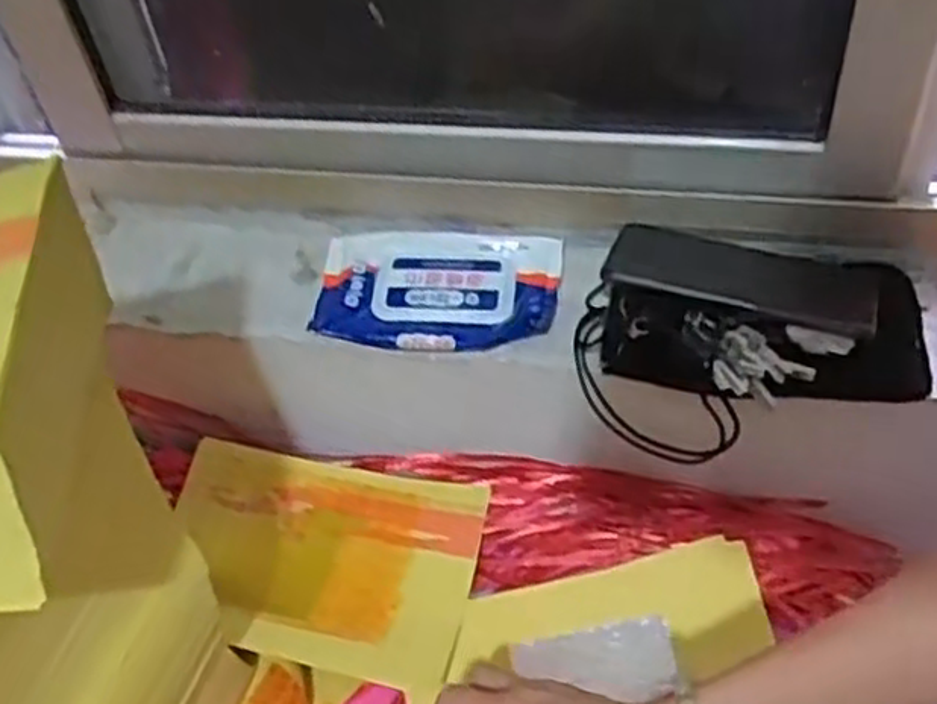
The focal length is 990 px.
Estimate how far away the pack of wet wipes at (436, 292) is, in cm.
69.8
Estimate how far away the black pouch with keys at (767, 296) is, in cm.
64.1
